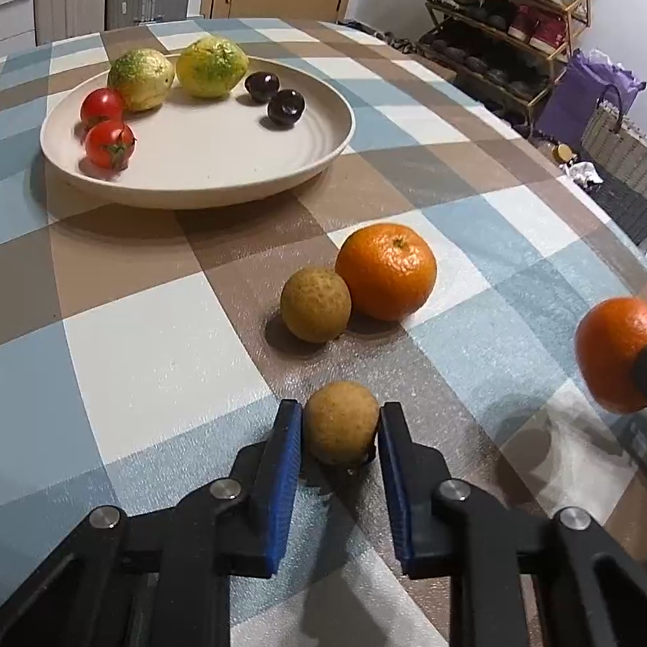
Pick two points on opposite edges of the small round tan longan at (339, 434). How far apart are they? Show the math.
True span ≈ 2.8 cm
Edge pixels: (337, 467), (344, 380)
Span in the image = √((344 − 337)² + (467 − 380)²) = 87 px
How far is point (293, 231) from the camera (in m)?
0.196
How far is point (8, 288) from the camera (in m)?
0.136
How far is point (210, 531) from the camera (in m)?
0.066
